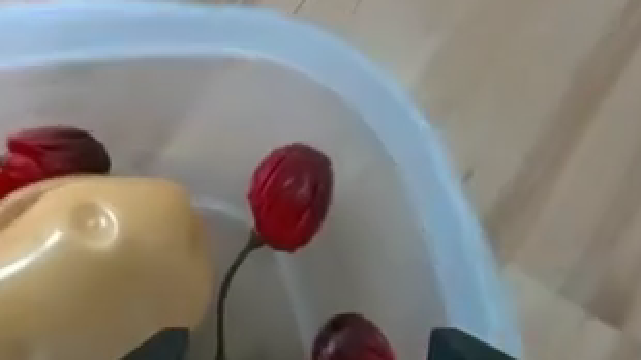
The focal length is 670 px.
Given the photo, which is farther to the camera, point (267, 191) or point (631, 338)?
point (631, 338)

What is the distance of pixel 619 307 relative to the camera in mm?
165

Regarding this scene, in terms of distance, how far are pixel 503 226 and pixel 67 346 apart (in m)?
0.103

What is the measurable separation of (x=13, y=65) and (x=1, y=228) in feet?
0.178

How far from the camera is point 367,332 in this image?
5.76 inches

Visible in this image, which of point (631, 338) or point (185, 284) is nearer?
point (185, 284)

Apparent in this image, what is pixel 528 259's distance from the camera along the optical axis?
0.164 metres

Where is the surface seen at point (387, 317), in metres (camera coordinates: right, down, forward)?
(0.016, 0.033, 0.159)

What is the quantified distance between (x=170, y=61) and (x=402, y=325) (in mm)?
84

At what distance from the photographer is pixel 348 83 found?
0.540ft

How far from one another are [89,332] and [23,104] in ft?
0.221

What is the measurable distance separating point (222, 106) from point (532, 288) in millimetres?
86

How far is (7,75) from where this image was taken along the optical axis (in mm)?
158

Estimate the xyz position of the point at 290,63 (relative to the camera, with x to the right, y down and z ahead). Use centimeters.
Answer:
(-0.8, -2.8, 16.4)

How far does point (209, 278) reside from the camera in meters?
0.132

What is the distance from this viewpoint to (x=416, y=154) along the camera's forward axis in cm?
16.4

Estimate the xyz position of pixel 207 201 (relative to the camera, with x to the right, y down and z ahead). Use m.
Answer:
(-0.027, 0.005, 0.158)

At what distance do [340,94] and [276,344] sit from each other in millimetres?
62

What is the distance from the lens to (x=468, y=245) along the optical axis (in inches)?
6.42

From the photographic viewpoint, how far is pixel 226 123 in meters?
0.161
